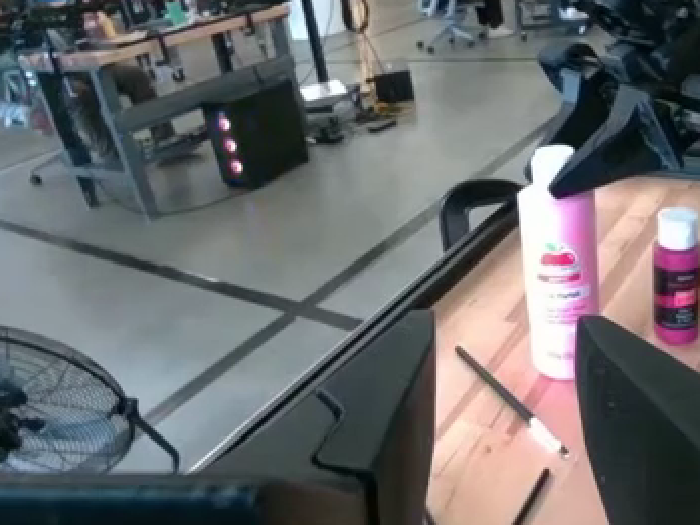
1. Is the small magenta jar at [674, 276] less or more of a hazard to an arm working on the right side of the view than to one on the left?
more
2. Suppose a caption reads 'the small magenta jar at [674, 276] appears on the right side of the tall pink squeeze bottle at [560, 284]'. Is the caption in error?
no
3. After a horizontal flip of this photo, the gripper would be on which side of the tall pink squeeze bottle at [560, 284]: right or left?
right
